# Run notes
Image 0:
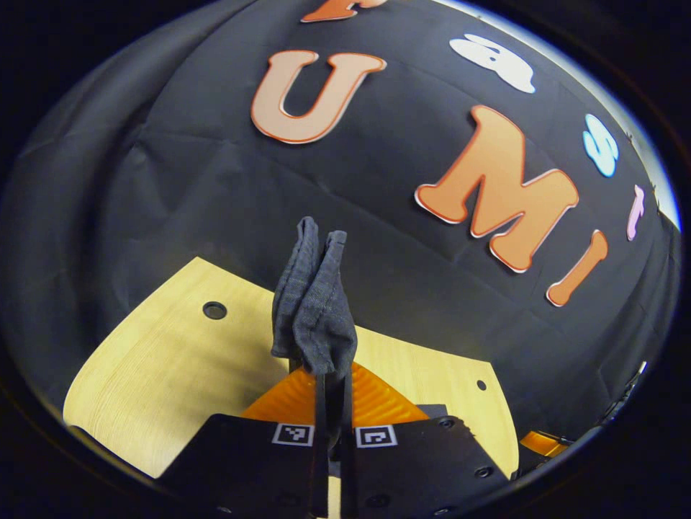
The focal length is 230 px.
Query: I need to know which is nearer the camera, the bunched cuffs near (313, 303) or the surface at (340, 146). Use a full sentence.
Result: Depth-wise, of the bunched cuffs near (313, 303) and the surface at (340, 146), the nearer is the bunched cuffs near (313, 303).
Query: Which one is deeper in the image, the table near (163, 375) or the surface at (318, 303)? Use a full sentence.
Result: Comparing the surface at (318, 303) with the table near (163, 375), the object at greater depth is the table near (163, 375).
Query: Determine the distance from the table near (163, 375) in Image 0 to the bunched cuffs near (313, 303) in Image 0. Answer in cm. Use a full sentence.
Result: The vector from the table near (163, 375) in Image 0 to the bunched cuffs near (313, 303) in Image 0 has a length of 36.8 centimeters.
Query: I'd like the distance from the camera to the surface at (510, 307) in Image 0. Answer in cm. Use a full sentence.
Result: The picture puts the surface at (510, 307) in Image 0 at a depth of 57.5 centimeters.
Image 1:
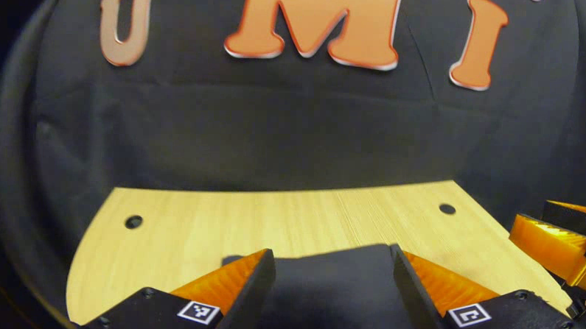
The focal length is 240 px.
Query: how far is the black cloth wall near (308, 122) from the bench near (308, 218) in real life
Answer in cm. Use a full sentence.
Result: Going straight from the bench near (308, 218) to the black cloth wall near (308, 122) covers 27.1 centimeters.
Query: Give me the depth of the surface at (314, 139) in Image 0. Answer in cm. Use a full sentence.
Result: From the look of it, the surface at (314, 139) in Image 0 is 42.9 centimeters from the camera.
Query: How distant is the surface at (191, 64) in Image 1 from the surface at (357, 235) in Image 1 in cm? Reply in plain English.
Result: Straight-line distance, the surface at (357, 235) in Image 1 to the surface at (191, 64) in Image 1: 59.6 centimeters.
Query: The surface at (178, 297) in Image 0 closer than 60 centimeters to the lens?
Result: Yes.
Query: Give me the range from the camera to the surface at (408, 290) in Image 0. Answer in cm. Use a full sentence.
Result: The range from the camera to the surface at (408, 290) in Image 0 is 59.8 centimeters.
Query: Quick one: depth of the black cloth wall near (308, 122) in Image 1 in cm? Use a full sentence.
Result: The camera depth at the black cloth wall near (308, 122) in Image 1 is 57.2 centimeters.
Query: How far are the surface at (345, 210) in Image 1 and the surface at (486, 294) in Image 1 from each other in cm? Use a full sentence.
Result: As the crow flies, the surface at (345, 210) in Image 1 to the surface at (486, 294) in Image 1 is 54.3 centimeters.
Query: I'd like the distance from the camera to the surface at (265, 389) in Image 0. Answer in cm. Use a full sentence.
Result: Seen from the camera, the surface at (265, 389) in Image 0 lies at a depth of 34.3 centimeters.
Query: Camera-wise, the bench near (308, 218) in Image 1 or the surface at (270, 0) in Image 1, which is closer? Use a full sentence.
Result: Of the bench near (308, 218) in Image 1 and the surface at (270, 0) in Image 1, nearest the camera position is the surface at (270, 0) in Image 1.
